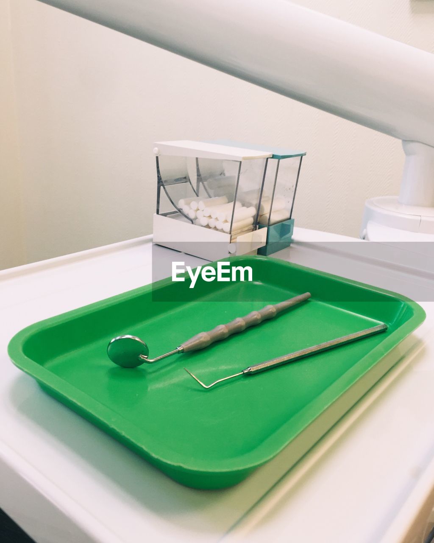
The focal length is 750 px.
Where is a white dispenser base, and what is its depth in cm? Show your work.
Pixel: (204, 239)
Edge pixels: (154, 232), (262, 246)
Apparent span = √((262 - 154)² + (246 - 232)²) = 109 px
Physical span ≈ 9.7 cm
Depth = focal length · physical span / apparent span = 750 · 9.7 / 109 = 66.7 cm
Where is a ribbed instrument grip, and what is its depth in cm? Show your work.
Pixel: (240, 323)
Edge pixels: (182, 348), (309, 294)
Apparent span = √((309 - 182)² + (348 - 294)²) = 138 px
Physical span ≈ 9.0 cm
Depth = focal length · physical span / apparent span = 750 · 9.0 / 138 = 48.9 cm
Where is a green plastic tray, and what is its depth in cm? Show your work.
Pixel: (230, 406)
Edge pixels: (18, 367), (422, 318)
Apparent span = √((422 - 18)² + (367 - 318)²) = 407 px
Physical span ≈ 24.0 cm
Depth = focal length · physical span / apparent span = 750 · 24.0 / 407 = 44.2 cm
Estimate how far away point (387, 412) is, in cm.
43.2
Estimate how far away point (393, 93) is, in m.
0.448
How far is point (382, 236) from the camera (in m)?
0.673
